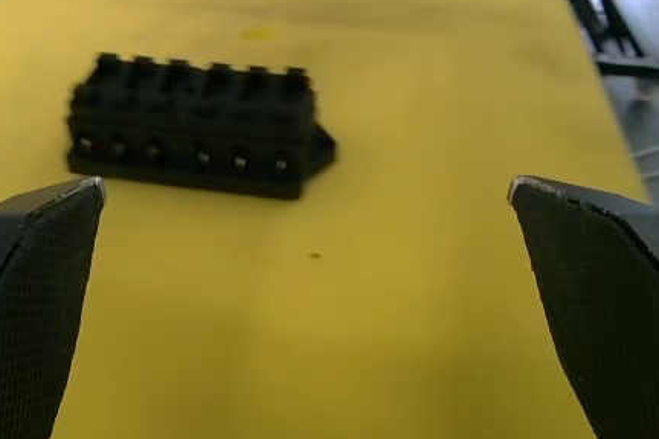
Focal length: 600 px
Report the depth value at the box. In millimetres, please. Just the number.
209

Compute the real length of the box. In millimetres, please. Just the number.
98

Check whether the width of the box is under 30 mm. Reply YES or NO.
NO

